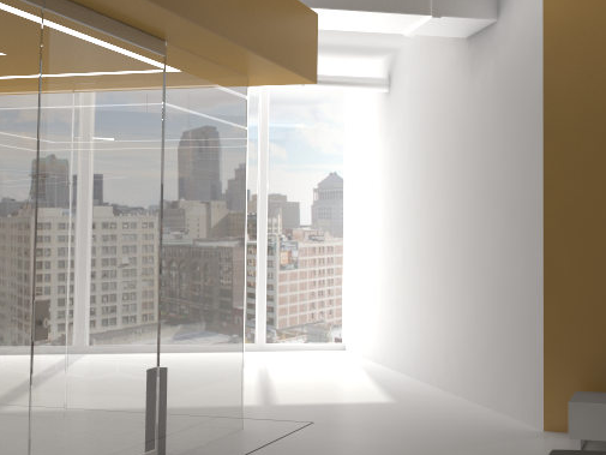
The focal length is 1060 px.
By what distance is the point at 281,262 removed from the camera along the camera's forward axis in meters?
17.6

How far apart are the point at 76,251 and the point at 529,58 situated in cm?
516

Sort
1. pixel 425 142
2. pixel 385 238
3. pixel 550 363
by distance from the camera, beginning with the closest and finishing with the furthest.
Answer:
pixel 550 363
pixel 425 142
pixel 385 238

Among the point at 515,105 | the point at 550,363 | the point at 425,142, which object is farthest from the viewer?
the point at 425,142

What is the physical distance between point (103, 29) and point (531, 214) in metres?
4.69

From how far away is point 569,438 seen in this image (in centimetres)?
880

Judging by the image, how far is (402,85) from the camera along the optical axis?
1462 centimetres

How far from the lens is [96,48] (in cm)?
741

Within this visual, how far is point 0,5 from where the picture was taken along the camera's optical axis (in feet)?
20.9

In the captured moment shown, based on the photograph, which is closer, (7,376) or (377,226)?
(7,376)

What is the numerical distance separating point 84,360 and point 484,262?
5393mm

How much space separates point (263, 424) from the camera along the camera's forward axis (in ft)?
33.6

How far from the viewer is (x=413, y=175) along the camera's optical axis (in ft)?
46.2

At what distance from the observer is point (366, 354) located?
645 inches

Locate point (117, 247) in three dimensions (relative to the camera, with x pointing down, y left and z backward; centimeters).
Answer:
(14, 133, -772)

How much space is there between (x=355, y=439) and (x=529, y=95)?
3697 mm

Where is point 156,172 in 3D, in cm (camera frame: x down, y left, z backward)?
(-43, 113, -829)

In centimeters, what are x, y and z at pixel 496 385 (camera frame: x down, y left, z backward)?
(165, -201, -1107)

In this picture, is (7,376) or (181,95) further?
(181,95)

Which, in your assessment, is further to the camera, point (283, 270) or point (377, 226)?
point (283, 270)

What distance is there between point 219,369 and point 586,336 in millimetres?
3372

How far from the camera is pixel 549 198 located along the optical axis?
32.5 feet

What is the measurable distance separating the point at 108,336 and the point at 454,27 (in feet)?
18.8
